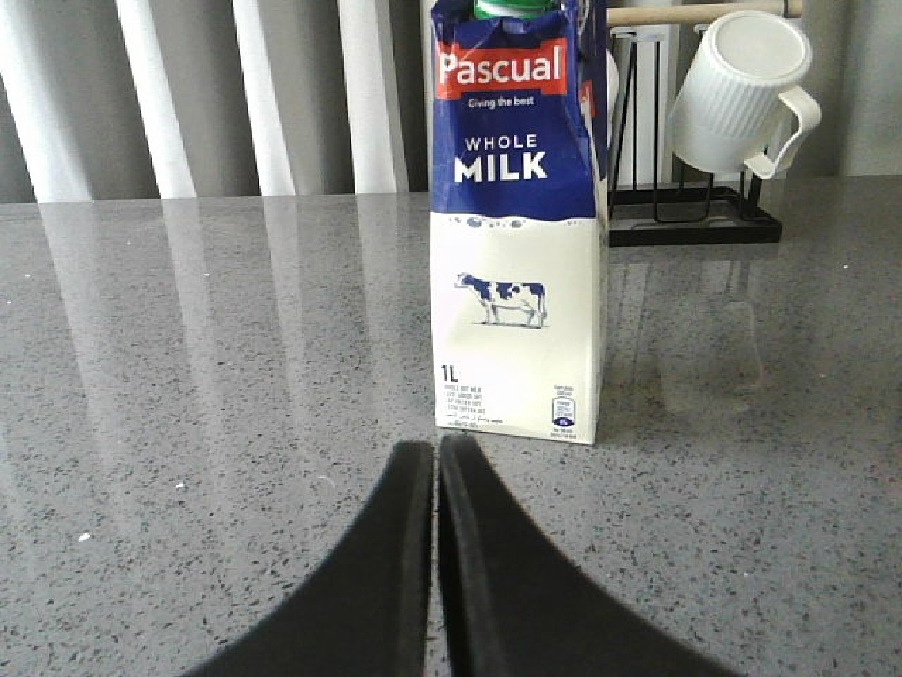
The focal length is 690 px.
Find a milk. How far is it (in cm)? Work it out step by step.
Position in the image: (520, 227)
Edge pixels: (430, 222), (599, 222)
Span in pixels = 599 - 430 = 169 px
Actual span ≈ 6.7 cm
Depth = focal length * actual span / span in pixels = 690 * 6.7 / 169 = 27.4 cm
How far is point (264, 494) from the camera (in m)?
0.295
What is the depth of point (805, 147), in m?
0.761
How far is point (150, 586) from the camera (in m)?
0.252
